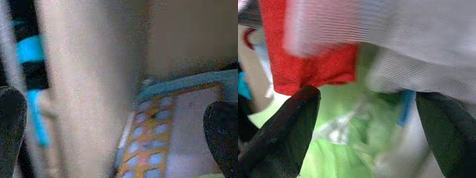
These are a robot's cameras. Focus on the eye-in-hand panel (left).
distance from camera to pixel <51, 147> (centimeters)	49.1
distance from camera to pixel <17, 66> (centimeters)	27.2
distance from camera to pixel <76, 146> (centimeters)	47.3
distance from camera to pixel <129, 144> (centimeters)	66.3
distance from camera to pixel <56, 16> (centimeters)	34.7
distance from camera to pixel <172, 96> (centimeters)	70.4
